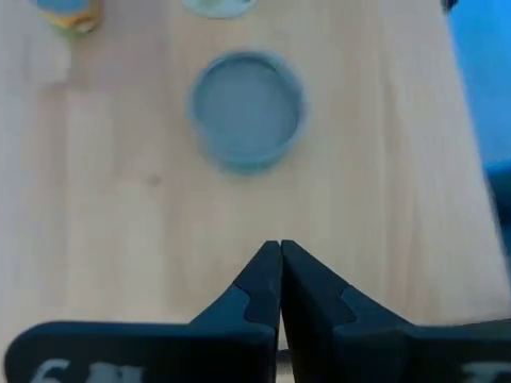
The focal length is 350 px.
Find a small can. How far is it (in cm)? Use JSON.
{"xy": [72, 15], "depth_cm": 36.4}
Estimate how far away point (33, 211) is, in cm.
34.7
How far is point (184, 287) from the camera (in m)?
0.340
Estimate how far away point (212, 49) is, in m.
0.393
